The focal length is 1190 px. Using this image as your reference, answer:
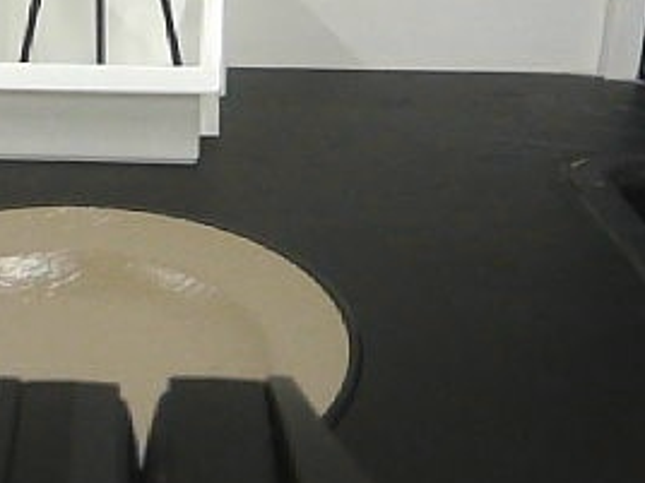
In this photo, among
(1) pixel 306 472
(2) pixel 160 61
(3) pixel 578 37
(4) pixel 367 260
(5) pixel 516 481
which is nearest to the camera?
(1) pixel 306 472

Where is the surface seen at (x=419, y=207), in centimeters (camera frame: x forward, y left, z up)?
(69.0, -5.4, 1.9)

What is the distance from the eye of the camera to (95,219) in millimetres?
526

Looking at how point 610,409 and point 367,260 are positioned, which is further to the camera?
point 367,260

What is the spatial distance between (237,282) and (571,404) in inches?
5.65

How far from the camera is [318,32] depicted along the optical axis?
0.913 m

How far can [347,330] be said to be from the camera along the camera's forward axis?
18.13 inches

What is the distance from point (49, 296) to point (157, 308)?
0.048 m

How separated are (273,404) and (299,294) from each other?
1.224ft

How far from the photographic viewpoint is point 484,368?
534 mm

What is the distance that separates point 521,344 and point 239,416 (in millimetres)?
458

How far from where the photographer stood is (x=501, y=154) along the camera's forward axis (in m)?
0.774

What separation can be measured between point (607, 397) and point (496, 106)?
0.376 metres

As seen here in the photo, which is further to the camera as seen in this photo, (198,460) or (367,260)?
(367,260)

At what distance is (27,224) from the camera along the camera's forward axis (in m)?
0.520

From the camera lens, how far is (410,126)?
81.7cm

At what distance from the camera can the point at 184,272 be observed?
50.5cm

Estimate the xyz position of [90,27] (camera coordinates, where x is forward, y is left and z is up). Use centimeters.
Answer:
(79.1, 15.6, 14.5)

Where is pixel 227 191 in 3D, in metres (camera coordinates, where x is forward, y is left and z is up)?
(0.694, 0.055, 0.029)

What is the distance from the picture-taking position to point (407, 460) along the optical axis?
466mm

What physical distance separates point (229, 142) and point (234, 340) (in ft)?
1.015

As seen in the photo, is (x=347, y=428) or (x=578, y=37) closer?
(x=347, y=428)

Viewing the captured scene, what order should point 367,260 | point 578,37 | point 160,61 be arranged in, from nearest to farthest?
point 367,260, point 160,61, point 578,37
